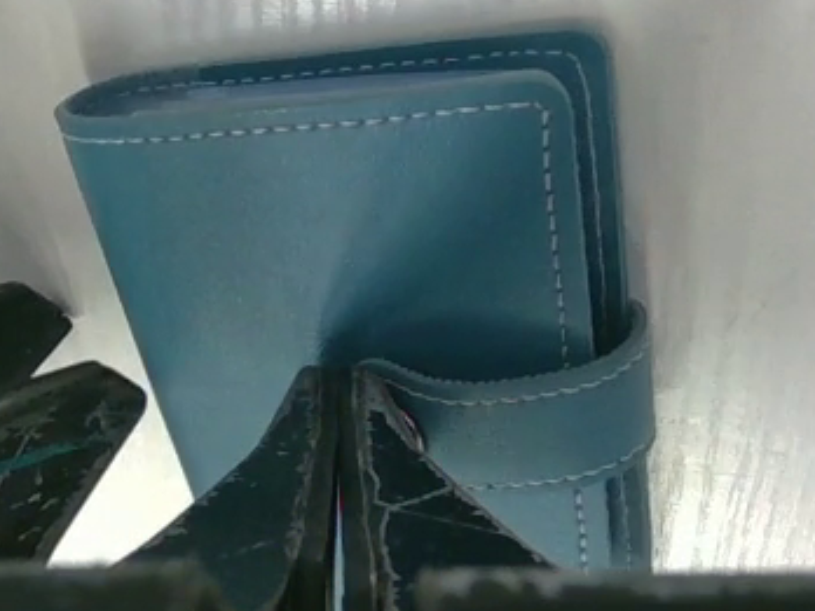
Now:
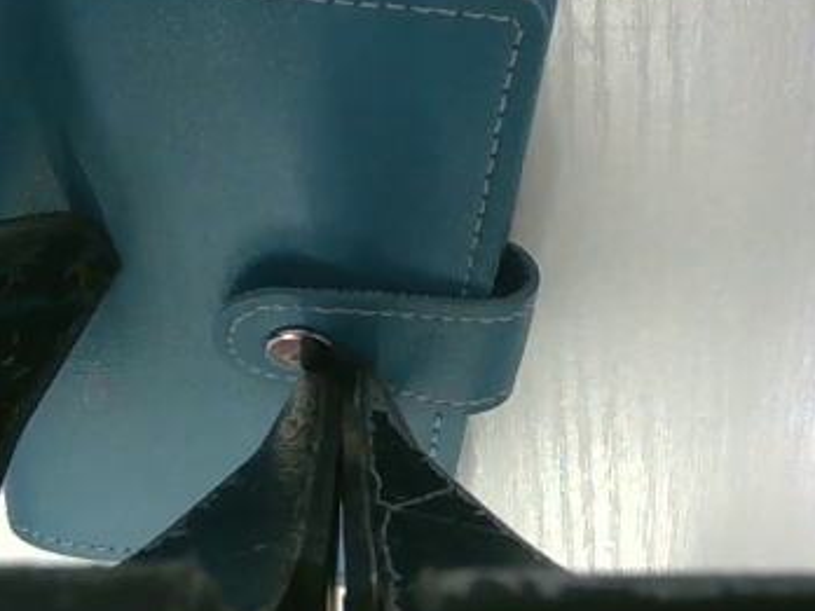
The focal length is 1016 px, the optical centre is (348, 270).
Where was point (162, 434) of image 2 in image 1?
hidden
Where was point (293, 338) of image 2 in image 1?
moved
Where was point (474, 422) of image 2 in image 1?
hidden
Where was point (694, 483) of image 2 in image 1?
out of view
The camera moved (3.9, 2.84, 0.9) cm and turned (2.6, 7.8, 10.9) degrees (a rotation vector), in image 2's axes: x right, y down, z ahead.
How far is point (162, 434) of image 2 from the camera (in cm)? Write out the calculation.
In image 1: hidden, so can't triangulate
Depth by eye ≈ 15.9 cm
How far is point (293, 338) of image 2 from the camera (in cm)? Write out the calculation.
In image 1: it moved, so can't triangulate
Depth by eye ≈ 14.2 cm
